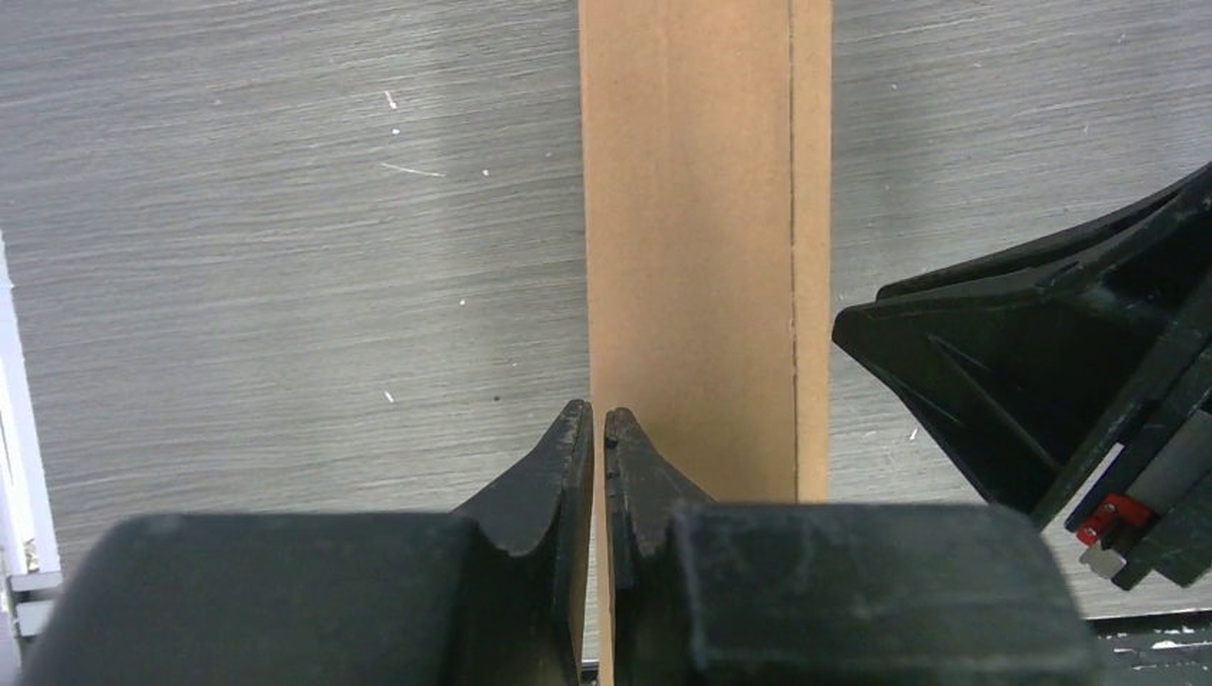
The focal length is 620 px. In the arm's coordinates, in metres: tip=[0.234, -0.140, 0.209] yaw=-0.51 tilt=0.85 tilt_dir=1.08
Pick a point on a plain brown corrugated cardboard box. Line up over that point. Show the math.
Plain brown corrugated cardboard box: at (705, 70)
Spot straight below the gripper: (610, 372)
Gap right in the picture ≈ 0.027 m
Gap up in the picture ≈ 0.084 m
Picture right, in the arm's axes = (cos(yaw), sin(yaw)) = (cos(-0.51), sin(-0.51)) = (0.873, -0.488)
Picture up, in the arm's axes = (-sin(yaw), cos(yaw)) = (0.488, 0.873)
Move = gap right · picture right + gap up · picture up = 0.027 · (0.873, -0.488) + 0.084 · (0.488, 0.873) = (0.065, 0.060) m
Target = tip + move = (0.234, -0.140) + (0.065, 0.060) = (0.299, -0.080) m
Distance to move = √(0.065² + 0.060²) = 0.088 m
Lined up before the move (within 0.02 m)? 0.088 ≥ 0.02, so no
